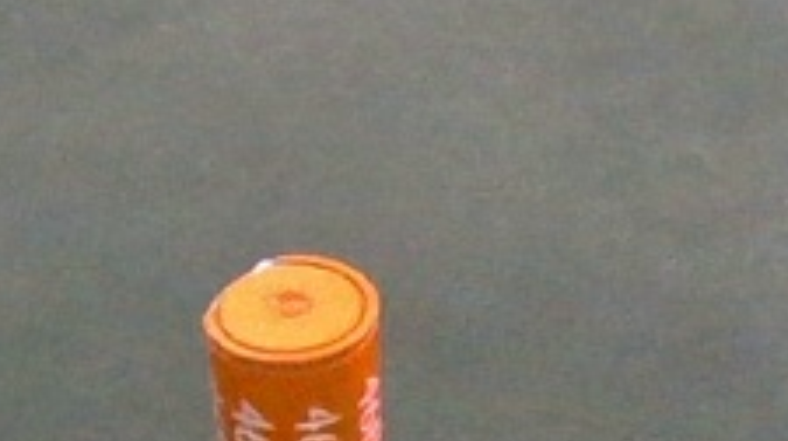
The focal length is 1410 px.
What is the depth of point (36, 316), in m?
0.495
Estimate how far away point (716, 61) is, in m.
0.700
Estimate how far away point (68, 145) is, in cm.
60.5
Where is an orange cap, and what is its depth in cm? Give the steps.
Position in the image: (299, 418)
Edge pixels: (217, 420), (381, 416)
Apparent size = sqrt((381 - 217)**2 + (420 - 416)**2) = 164 px
True size ~ 4.2 cm
Distance from the camera = focal length * true size / apparent size = 1410 * 4.2 / 164 = 36.1 cm
